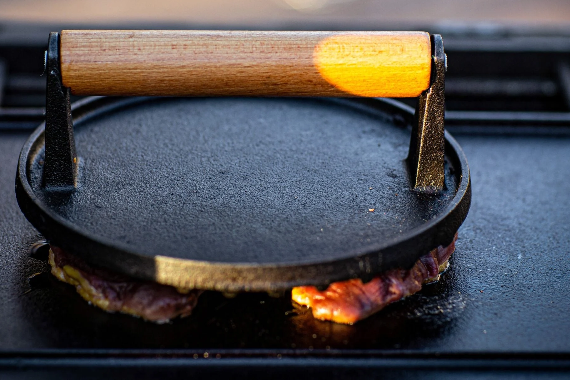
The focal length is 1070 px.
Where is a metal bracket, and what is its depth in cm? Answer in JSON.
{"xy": [429, 128], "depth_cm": 48.4}
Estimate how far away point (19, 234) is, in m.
0.513
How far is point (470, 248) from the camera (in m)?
0.511
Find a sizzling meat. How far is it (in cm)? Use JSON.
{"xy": [374, 290], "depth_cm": 46.2}
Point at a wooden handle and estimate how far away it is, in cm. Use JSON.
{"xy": [243, 62], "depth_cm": 46.6}
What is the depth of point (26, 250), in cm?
50.1
